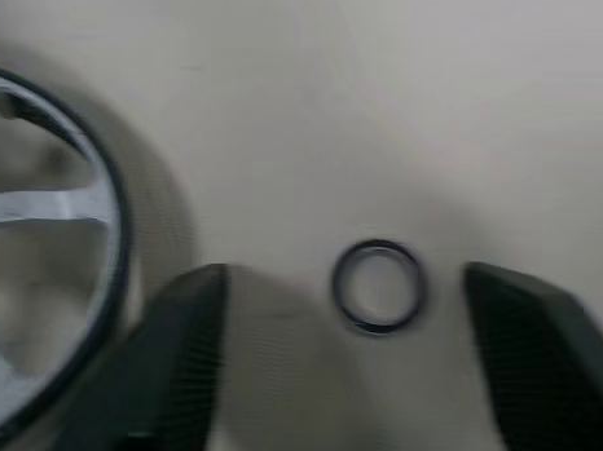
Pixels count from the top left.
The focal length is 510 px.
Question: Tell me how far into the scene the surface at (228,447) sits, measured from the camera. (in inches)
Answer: about 3.7 in

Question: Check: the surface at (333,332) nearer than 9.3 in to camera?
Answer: yep

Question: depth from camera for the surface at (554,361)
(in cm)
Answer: about 7.2 cm

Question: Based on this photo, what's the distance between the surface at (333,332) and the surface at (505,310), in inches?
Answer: about 1.3 in

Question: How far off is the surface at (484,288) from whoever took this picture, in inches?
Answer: about 3.7 in

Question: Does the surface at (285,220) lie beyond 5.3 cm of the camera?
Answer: yep

